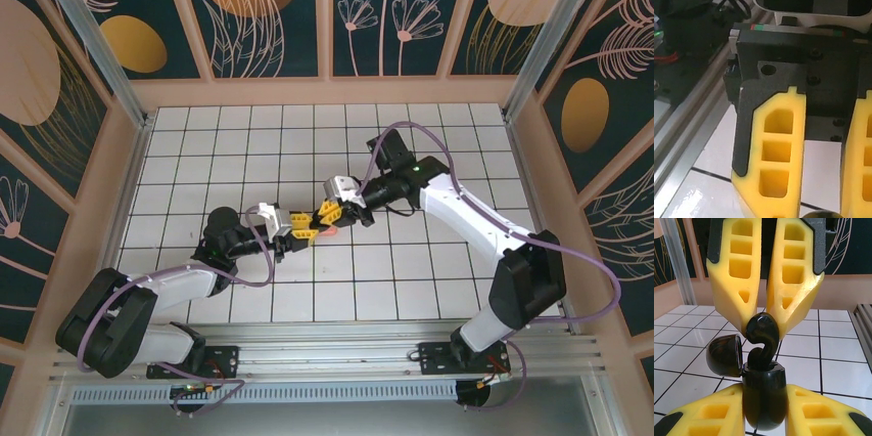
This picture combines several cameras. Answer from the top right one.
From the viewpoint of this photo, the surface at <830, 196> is 34.4 centimeters away.
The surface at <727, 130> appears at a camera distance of 40.2 centimeters.
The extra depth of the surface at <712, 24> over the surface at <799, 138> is 34.1 centimeters.
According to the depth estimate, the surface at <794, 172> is 12.2 centimeters from the camera.
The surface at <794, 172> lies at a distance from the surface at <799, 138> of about 1.3 centimeters.
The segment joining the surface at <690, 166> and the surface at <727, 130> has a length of 5.9 centimeters.
